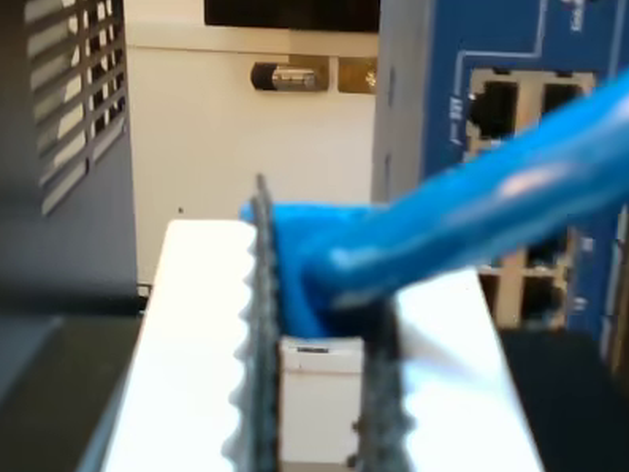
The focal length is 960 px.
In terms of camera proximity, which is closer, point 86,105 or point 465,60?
point 465,60

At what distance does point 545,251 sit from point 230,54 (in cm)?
256.9

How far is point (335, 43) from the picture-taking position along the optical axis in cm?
265.8

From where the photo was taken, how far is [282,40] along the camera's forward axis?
268.4cm

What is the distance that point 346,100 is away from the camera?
2709mm

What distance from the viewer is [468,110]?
20.8 cm

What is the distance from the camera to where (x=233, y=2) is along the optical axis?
2567 mm

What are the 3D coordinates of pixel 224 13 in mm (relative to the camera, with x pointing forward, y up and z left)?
(2582, 582, 235)

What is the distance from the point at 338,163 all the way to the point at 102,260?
2200 mm

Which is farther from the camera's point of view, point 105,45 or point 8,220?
point 105,45

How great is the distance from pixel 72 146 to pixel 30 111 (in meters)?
0.065

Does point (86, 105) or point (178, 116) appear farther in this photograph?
point (178, 116)

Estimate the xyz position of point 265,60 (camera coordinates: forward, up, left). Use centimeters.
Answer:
(271.6, 48.4, 13.5)

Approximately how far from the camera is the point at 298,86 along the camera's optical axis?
2721 mm

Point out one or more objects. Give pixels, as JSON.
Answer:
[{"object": "strand", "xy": [593, 148]}]

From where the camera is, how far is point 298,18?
8.373 ft

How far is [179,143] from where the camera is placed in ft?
9.415

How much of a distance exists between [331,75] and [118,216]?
7.023 ft
